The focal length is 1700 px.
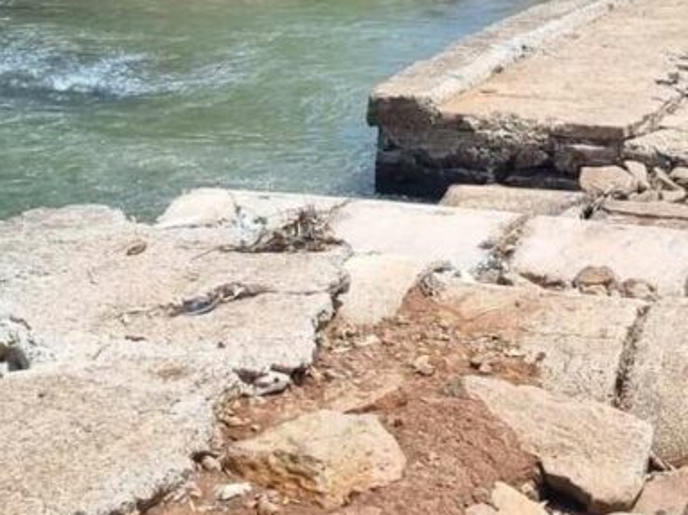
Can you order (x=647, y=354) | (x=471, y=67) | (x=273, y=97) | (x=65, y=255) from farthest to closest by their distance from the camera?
(x=273, y=97) > (x=471, y=67) > (x=65, y=255) > (x=647, y=354)

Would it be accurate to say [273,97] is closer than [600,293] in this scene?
No

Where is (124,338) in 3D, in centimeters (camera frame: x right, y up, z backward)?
(-74, -28, -594)

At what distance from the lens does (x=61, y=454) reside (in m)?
4.96

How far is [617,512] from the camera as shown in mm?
5035

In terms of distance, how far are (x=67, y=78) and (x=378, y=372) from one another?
8933 mm

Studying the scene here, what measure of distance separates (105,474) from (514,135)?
5.09m

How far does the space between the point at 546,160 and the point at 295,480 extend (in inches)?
191

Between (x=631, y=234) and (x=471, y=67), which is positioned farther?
(x=471, y=67)

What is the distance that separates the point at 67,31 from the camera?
16452 mm

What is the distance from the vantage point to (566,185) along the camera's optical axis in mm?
9396

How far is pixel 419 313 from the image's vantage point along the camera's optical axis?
6294 mm

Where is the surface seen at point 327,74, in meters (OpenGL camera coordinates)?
(-0.12, 1.49, -14.00)

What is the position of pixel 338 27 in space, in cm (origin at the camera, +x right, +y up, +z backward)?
(-4, 219, -1636)

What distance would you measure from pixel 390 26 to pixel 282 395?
36.9ft

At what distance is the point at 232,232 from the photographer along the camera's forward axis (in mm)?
7187

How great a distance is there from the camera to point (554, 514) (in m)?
4.99

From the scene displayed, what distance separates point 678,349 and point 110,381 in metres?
1.92

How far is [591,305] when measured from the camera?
6.23m

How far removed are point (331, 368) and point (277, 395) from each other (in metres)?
0.30

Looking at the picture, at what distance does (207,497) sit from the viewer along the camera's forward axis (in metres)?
4.88

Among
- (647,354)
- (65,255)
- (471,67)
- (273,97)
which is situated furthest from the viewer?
(273,97)

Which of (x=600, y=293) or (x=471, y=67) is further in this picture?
(x=471, y=67)
